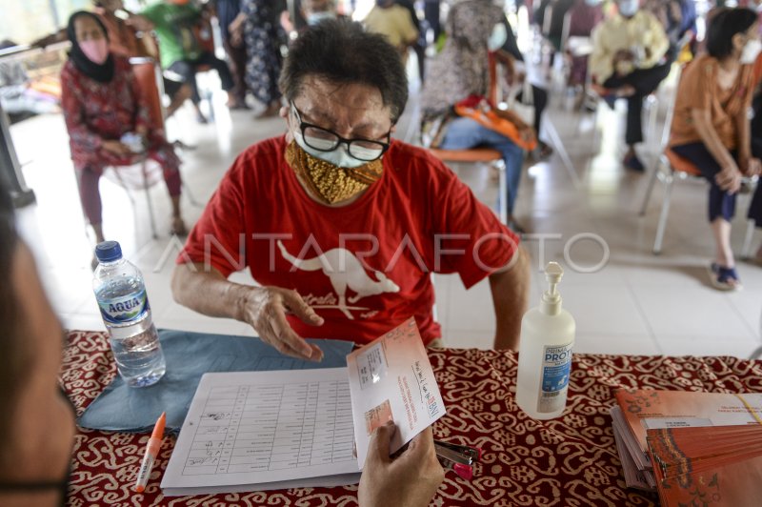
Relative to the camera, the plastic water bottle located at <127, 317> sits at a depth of 3.4 feet.
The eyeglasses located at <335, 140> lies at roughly 4.0 feet from the camera.
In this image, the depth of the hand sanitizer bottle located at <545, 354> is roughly 3.1 feet.
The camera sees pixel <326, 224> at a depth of 4.2 feet.
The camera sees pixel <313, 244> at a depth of 4.2 feet.
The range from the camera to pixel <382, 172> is 4.2 feet.
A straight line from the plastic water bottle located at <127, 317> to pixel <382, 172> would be 1.6 feet long.
